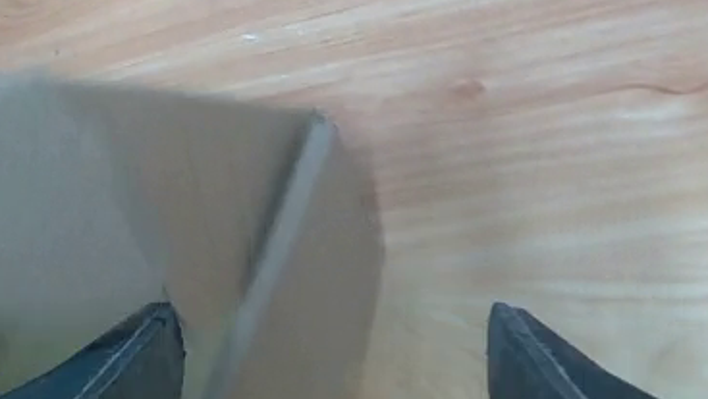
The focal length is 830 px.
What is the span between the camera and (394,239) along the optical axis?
245mm

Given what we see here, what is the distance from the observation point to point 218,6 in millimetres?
293

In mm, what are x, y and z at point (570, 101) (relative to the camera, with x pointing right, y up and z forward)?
(61, 28, 237)

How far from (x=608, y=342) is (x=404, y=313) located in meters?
0.057

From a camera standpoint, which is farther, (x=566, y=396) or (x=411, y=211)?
(x=411, y=211)

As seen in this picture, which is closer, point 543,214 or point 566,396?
point 566,396

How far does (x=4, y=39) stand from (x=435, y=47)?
0.591 ft

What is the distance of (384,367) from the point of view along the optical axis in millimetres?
235

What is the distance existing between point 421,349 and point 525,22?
0.332ft

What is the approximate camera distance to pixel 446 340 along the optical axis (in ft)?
0.756

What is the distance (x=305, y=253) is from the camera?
0.631 feet

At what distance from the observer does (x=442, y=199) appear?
24.2cm

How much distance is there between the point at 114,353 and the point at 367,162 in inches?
5.80

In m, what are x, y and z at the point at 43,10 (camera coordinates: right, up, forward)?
(-0.122, 0.074, 0.325)

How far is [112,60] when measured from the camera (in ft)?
0.997

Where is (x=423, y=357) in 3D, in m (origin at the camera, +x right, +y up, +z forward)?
(0.019, -0.045, 0.232)

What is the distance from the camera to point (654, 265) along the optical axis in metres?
0.216

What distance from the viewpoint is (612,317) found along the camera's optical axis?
0.216m

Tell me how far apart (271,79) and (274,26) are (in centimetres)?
2.0

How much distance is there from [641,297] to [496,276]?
0.038m
